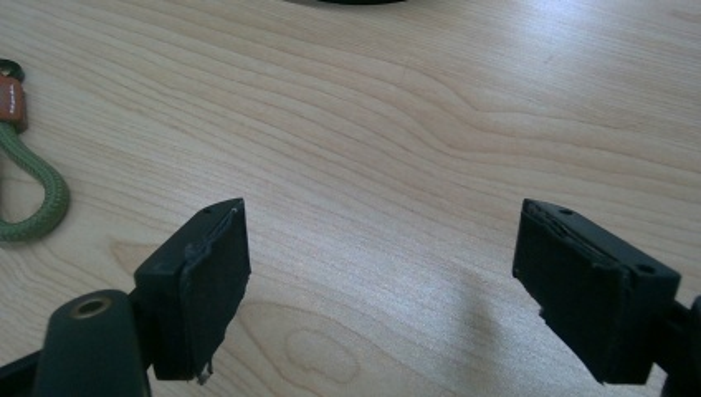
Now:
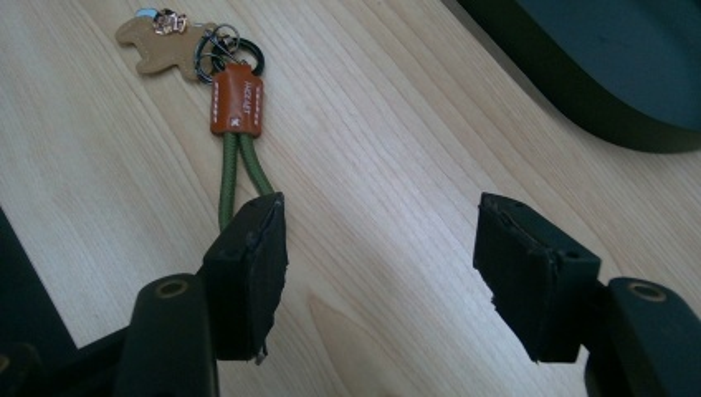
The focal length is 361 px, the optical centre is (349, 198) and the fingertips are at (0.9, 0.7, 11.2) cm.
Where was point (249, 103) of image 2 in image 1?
[4, 99]
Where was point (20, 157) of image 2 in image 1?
out of view
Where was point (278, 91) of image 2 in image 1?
[43, 87]
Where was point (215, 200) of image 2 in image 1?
out of view
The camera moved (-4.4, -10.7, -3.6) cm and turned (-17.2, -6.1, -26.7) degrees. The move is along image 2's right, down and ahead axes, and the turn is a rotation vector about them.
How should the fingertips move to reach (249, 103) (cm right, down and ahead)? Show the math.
In image 1: (4, 99)
Lens distortion: small
With the camera's turn undone = (4, 99) rotated by (17.2, 6.1, 26.7) degrees = (122, -176)
Disparity in y = -176 − 103 = -279 px
Pixels from centre = -176 − 198 = -374 px
Depth = (focal length × move down − pixels from centre × move ahead) / disparity = (361 × (-10.7) − (-374) × (-3.6)) / (-279) = (-3862.7 − 1346.4) / (-279) = -5209.1 / (-279) = 18.7 cm
Right of the camera = (x − centre x) × depth / focal length = (249 − 349) × 18.7 / 361 = -5.2 cm
Down from the camera = (y − centre y) × depth / focal length = (103 − 198) × 18.7 / 361 = -4.9 cm
Offset = (right, down, depth) − fingertips = (-5.2, -4.9, 18.7) − (0.9, 0.7, 11.2) = (-6.1, -5.6, 7.5) cm
If I closed now, would that point be between the fingertips? no
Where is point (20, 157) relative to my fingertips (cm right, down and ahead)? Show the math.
In image 1: out of view, so can't triangulate
Estimated depth ≈ 18.5 cm
Right of the camera ≈ -17.1 cm
Down from the camera ≈ -2.1 cm
Offset = (right, down, depth) − fingertips = (-17.1, -2.1, 18.5) − (0.9, 0.7, 11.2) = (-18.0, -2.8, 7.3) cm
If I closed now, would that point be between the fingertips? no
